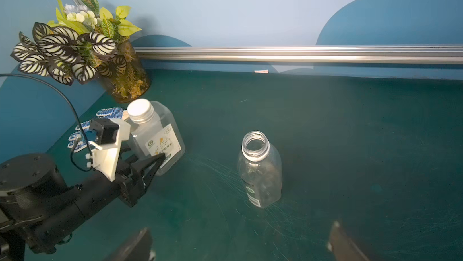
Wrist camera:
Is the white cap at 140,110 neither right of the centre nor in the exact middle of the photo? yes
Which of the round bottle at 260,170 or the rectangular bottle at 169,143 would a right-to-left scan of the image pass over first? the round bottle
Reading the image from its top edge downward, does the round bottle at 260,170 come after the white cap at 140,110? yes
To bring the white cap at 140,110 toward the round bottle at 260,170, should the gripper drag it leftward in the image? no
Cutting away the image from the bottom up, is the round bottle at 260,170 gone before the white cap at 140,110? yes
